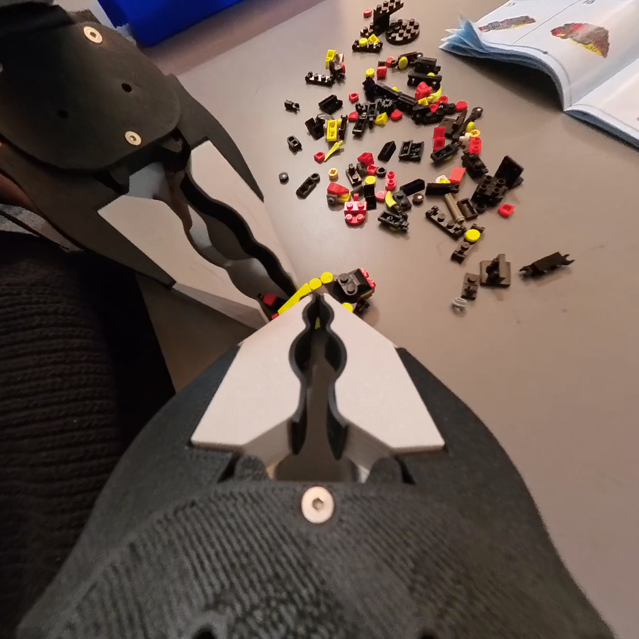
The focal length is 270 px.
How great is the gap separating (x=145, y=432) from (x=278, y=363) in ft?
0.127

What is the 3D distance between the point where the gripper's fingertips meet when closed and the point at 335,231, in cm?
7.0

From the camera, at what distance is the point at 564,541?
121 mm

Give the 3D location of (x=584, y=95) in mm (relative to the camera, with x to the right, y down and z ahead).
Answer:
(197, -167, 199)

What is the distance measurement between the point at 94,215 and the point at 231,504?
0.126 metres

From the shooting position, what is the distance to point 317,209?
8.21 inches

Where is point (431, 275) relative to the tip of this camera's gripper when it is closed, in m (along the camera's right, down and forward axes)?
(0.073, -0.015, 0.022)

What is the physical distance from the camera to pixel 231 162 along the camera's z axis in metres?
0.148

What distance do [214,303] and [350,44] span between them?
1.020 ft

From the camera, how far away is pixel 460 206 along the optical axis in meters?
0.184

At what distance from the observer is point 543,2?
0.227 metres

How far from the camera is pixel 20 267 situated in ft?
0.468

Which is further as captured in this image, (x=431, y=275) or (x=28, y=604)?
(x=431, y=275)

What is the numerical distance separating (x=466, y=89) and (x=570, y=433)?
0.265 m

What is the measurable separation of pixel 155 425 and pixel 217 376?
0.065ft

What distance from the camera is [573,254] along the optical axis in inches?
6.44

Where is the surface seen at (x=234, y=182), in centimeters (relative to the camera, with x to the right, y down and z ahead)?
(-4.7, -7.5, 14.8)

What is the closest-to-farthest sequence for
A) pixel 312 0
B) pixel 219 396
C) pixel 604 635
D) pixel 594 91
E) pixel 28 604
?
pixel 604 635, pixel 219 396, pixel 28 604, pixel 594 91, pixel 312 0

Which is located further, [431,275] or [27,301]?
[431,275]

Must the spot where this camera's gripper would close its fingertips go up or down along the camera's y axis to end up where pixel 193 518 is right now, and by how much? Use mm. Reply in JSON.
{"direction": "down", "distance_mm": 50}

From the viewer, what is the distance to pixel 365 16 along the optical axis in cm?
28.0

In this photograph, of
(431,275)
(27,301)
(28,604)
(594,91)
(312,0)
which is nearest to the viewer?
(28,604)

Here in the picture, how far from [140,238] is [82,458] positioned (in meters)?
0.101

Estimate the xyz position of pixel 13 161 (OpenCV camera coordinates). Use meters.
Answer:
(-0.113, -0.059, 0.100)

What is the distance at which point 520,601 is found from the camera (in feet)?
0.129

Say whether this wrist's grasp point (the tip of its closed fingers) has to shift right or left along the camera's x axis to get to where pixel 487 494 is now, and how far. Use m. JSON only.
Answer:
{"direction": "right", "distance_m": 0.034}

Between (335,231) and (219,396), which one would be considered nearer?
(219,396)
